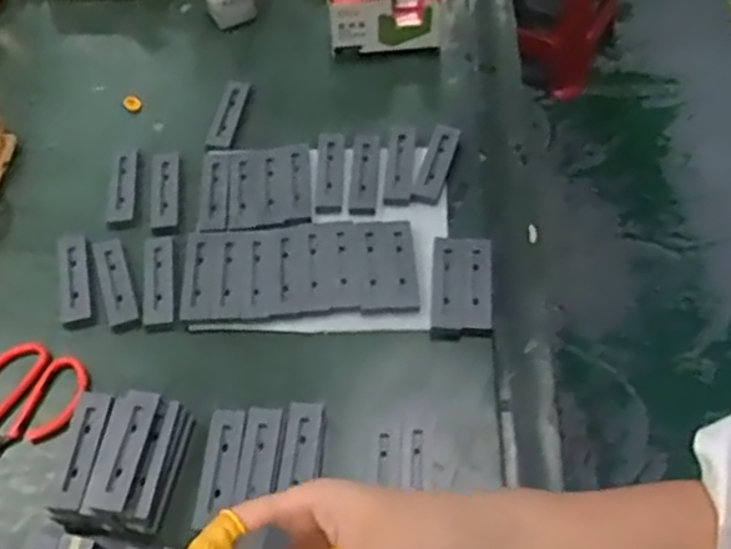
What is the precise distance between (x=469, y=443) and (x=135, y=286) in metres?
0.371

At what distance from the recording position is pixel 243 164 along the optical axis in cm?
86.7

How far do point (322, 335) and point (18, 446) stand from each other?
30.0 centimetres

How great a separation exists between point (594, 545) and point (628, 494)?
0.163 ft

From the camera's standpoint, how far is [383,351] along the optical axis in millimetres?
740

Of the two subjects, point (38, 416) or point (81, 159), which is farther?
point (81, 159)

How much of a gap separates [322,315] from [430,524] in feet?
1.450

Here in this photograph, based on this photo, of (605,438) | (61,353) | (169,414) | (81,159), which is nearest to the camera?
(169,414)

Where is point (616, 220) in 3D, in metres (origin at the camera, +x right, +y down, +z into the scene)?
(0.549, -0.117, 1.713)

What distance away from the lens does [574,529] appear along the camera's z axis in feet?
1.223

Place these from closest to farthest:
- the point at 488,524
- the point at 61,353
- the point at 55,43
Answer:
the point at 488,524 → the point at 61,353 → the point at 55,43

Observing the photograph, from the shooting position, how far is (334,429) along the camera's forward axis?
27.41 inches

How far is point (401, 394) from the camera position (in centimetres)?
71.4

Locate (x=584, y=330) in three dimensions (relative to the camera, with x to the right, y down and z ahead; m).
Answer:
(0.450, 0.116, 1.594)

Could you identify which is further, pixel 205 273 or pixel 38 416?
pixel 205 273

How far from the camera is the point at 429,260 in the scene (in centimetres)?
78.9

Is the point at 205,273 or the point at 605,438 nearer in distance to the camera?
the point at 205,273

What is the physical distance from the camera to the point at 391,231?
2.666ft

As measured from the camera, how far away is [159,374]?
0.734 m

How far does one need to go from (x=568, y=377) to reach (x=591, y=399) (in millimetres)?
63

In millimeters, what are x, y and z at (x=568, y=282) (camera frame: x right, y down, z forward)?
(422, 19, 1621)

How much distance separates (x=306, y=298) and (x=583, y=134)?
51.33 inches

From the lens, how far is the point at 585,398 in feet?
4.975
